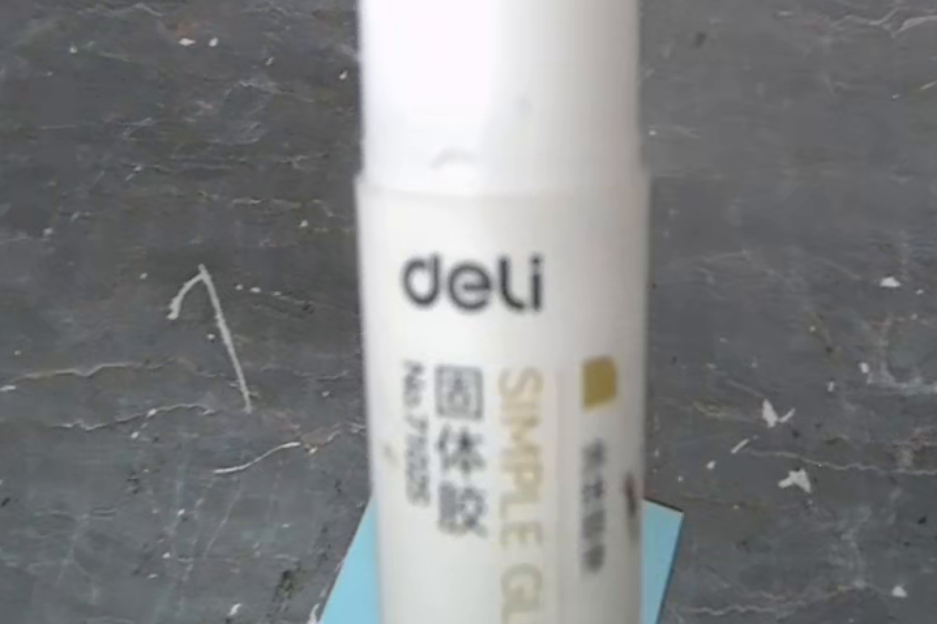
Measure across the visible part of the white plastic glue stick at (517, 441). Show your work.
Physical size ≈ 2.2 cm
Opposite edges: (369, 441), (641, 441)
Size in the image = 641 - 369 = 272 px
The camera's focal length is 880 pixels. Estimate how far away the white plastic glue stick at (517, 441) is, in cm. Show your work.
Distance from the camera = focal length · physical size / size in the image = 880 · 2.2 / 272 = 7.1 cm
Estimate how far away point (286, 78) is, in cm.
42.9
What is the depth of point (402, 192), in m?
0.07
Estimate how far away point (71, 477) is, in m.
0.34
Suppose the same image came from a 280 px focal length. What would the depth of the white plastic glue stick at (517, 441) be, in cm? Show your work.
Distance from the camera = focal length · physical size / size in the image = 280 · 2.2 / 272 = 2.3 cm
